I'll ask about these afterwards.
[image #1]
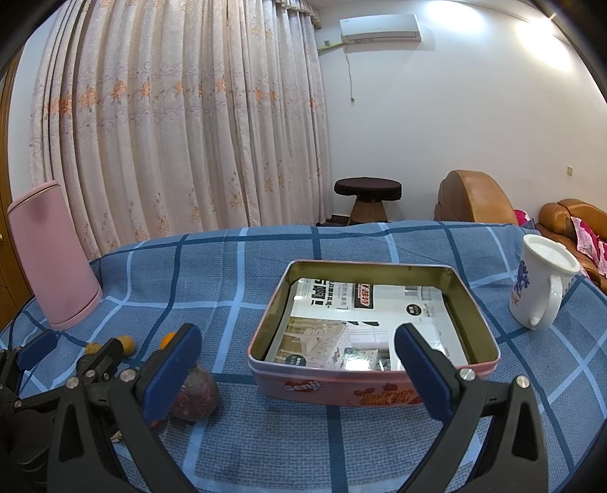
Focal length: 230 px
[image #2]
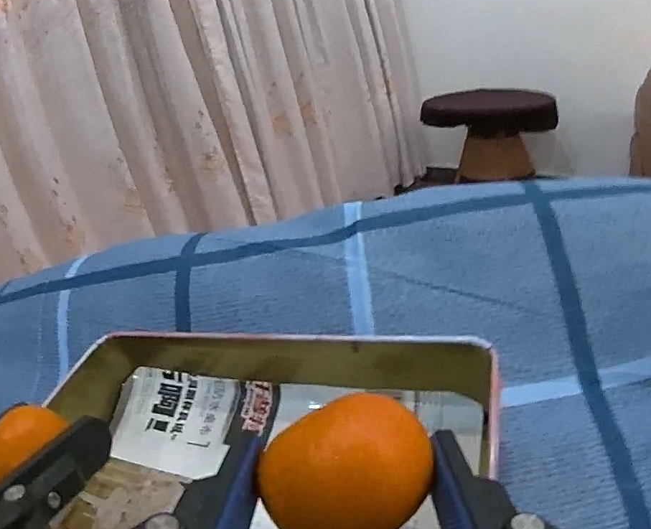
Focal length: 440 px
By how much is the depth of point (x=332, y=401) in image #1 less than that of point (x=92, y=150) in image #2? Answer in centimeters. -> 91.1
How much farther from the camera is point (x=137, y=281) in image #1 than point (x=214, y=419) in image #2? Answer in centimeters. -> 11.2
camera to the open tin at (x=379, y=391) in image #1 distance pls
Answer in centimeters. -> 13.7
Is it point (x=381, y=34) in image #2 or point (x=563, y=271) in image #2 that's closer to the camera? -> point (x=563, y=271) in image #2
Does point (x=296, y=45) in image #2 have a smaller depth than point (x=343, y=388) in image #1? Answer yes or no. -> no
